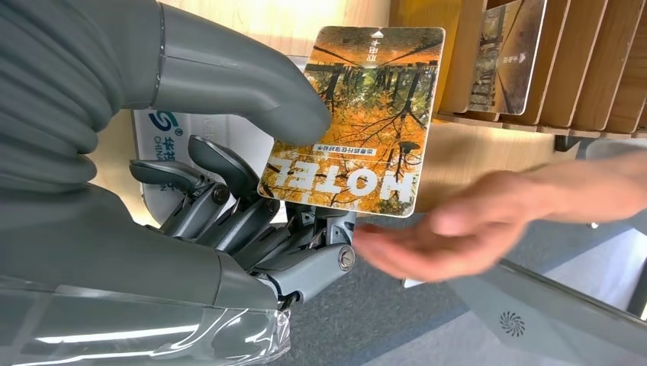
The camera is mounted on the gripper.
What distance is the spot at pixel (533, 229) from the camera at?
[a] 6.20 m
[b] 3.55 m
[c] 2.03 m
[c] 2.03 m
